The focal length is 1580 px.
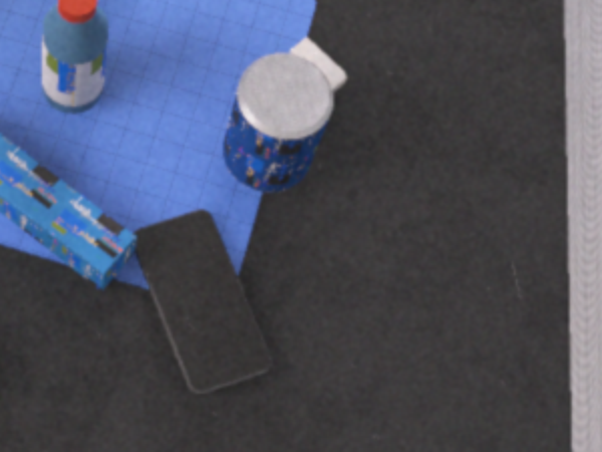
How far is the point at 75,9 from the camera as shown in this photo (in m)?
1.18

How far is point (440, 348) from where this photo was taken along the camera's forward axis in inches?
50.46

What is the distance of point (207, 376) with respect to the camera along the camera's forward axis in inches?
48.42

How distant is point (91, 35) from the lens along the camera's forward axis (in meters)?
1.21

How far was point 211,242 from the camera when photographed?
1.27 meters

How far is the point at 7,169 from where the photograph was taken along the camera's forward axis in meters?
1.24
